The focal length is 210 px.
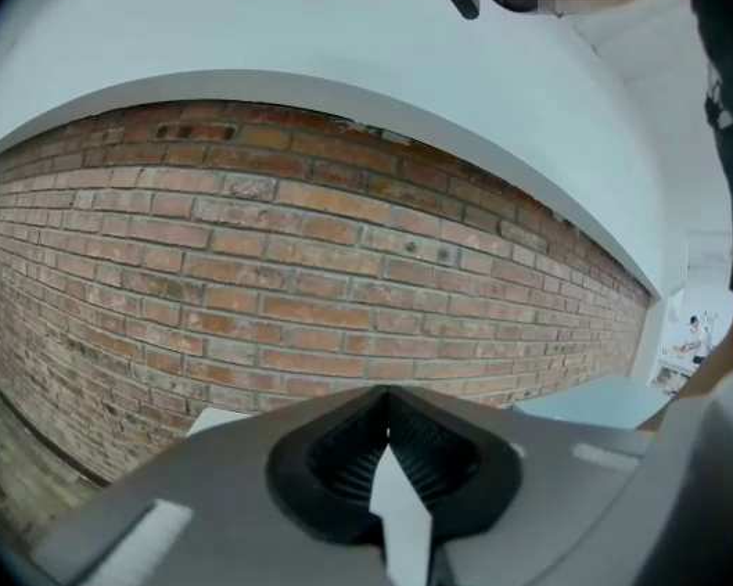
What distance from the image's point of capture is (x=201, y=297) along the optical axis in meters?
0.386

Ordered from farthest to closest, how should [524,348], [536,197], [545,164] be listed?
[524,348] → [536,197] → [545,164]

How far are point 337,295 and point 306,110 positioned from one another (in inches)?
16.43

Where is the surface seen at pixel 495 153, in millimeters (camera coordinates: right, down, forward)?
(260, -291, 332)

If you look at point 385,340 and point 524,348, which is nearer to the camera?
point 385,340

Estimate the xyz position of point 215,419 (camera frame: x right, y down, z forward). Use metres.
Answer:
(-0.345, 0.283, 0.382)

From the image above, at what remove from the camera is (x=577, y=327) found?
62.8 centimetres

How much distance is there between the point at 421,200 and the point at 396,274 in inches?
7.18

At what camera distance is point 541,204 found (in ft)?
1.644

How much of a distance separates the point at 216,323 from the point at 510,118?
0.765 meters

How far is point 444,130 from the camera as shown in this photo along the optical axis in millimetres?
316

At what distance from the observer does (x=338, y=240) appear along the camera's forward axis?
0.421 m

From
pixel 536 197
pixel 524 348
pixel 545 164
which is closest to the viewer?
pixel 545 164

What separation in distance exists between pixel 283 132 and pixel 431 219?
0.381 metres

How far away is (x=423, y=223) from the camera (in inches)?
17.60

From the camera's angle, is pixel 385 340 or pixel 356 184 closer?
pixel 356 184

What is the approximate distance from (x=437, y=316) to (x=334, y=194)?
14.31 inches

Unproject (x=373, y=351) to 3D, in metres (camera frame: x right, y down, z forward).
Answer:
(0.015, 0.134, 0.470)

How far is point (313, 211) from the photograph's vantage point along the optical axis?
405mm

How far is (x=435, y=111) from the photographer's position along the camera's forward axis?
277mm

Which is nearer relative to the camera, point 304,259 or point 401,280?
point 304,259

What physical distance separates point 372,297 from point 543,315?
0.606m

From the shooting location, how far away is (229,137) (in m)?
0.345
